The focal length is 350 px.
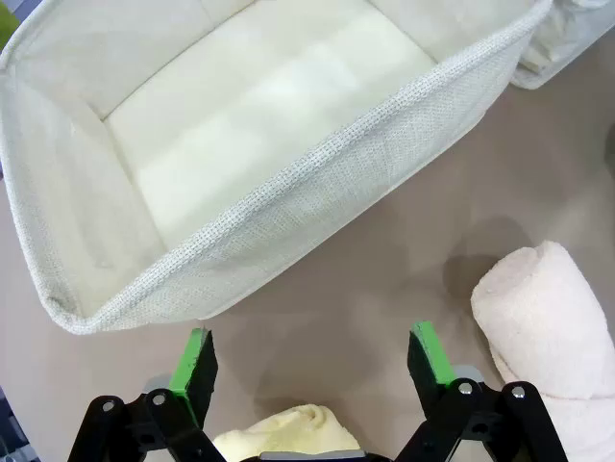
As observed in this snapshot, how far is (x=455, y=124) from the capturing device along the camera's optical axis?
16.7 centimetres

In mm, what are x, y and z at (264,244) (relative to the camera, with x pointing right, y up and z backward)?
(-18, -4, -147)

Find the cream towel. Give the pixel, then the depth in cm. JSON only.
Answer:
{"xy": [543, 317], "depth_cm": 15.4}

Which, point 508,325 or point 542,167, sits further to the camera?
point 542,167

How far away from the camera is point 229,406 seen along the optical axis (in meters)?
0.24

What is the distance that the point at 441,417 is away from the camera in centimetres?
8.0

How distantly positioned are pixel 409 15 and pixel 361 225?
16.9 centimetres

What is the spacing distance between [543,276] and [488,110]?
146 mm

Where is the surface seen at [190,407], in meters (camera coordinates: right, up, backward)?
(-0.036, -0.053, -0.095)

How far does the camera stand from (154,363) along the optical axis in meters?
0.25

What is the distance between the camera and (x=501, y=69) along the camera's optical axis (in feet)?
0.44

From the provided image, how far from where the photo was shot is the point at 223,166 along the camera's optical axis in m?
0.25

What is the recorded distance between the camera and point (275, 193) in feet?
0.36

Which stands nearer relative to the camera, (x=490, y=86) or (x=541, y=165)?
(x=490, y=86)

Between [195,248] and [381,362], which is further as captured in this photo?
[381,362]

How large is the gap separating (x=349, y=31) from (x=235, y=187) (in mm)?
160

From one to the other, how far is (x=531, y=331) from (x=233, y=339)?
0.20m

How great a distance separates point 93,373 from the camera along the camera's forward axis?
254 millimetres
